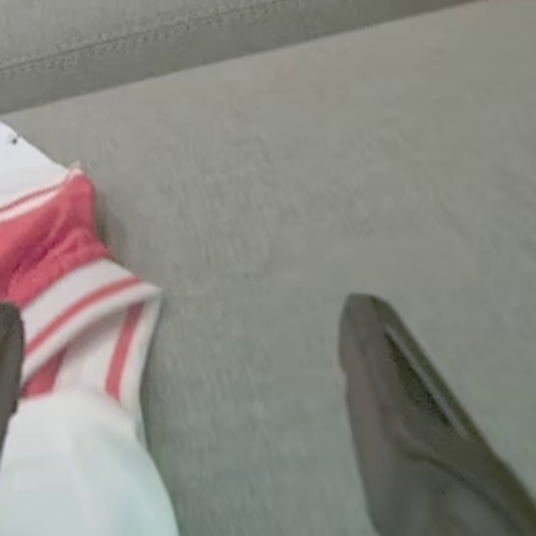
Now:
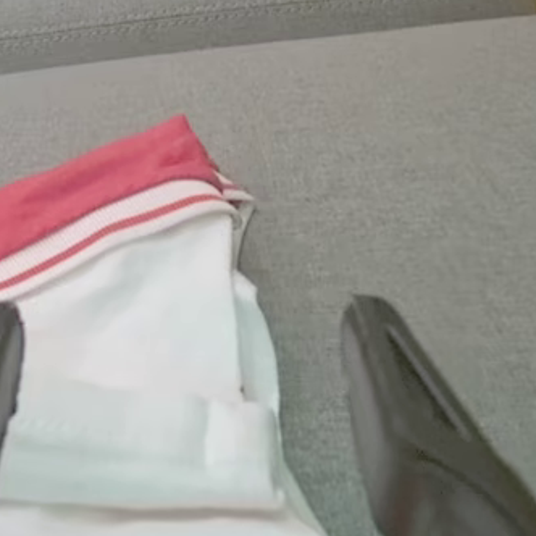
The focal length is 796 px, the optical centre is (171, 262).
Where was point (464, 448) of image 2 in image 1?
on the gripper
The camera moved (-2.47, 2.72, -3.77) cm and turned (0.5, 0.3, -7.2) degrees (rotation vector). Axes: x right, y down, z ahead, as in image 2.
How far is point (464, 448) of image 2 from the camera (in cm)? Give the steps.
In image 1: it moves with the camera, so can't triangulate
Estimated depth ≈ 8.1 cm
